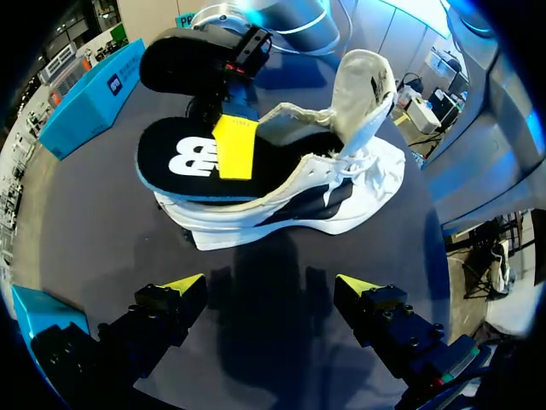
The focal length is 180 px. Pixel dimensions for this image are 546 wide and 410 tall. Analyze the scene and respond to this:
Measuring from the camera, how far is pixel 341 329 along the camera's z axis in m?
0.166

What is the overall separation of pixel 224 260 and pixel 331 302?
13.1 centimetres

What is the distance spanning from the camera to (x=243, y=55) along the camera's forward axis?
10.1cm

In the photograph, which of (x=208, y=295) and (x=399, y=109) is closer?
(x=208, y=295)

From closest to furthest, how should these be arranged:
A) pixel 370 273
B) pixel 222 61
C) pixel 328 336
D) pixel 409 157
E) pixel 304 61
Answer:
1. pixel 222 61
2. pixel 328 336
3. pixel 370 273
4. pixel 409 157
5. pixel 304 61

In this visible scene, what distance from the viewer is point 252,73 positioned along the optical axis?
0.118 meters

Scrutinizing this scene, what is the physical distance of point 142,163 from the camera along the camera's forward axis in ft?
0.257

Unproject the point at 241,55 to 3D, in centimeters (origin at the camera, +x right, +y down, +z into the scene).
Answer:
(-2.3, -12.0, 10.1)

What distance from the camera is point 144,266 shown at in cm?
18.1

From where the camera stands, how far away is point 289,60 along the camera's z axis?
0.361 m

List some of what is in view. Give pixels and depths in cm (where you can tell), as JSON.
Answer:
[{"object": "white shoe", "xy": [324, 196]}, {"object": "black insole", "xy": [183, 157], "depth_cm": 9.4}]

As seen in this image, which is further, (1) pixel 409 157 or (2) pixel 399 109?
(2) pixel 399 109

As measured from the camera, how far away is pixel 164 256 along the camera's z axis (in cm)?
18.8

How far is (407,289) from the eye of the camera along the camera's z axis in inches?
7.07

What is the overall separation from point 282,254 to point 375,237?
0.124 meters

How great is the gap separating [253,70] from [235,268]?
19.5cm

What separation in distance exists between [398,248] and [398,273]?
3.5 centimetres

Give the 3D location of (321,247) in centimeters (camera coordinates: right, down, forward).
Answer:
(5.7, 4.4, 20.0)
